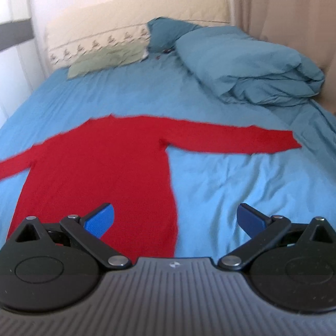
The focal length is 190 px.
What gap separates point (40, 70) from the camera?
1.46 metres

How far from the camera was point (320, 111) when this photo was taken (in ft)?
1.89

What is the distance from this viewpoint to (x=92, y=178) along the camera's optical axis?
18.35 inches

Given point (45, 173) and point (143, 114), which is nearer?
point (45, 173)

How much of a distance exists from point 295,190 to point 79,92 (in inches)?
43.93

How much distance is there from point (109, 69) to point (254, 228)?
1.44m

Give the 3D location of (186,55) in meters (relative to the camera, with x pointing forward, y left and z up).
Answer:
(0.924, -0.098, 0.619)

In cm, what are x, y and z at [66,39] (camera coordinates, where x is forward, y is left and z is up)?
(131.1, 96.9, 119.1)

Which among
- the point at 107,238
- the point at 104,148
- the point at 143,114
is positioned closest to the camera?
the point at 107,238

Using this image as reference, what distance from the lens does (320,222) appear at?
0.07m

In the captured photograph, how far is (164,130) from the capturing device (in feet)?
1.88

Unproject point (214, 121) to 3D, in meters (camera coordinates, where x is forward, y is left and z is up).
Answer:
(0.593, -0.150, 0.149)

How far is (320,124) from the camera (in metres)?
0.53

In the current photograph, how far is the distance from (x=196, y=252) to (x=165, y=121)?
42.5 cm

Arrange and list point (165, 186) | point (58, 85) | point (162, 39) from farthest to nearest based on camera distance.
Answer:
point (162, 39), point (58, 85), point (165, 186)

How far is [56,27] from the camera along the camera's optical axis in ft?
3.97

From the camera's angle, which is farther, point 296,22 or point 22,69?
point 22,69

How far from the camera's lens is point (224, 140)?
0.52 meters

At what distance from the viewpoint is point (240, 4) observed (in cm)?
93.0

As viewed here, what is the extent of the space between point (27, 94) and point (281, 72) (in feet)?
6.03

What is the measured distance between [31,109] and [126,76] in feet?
2.05

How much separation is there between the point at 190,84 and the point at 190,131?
370 mm
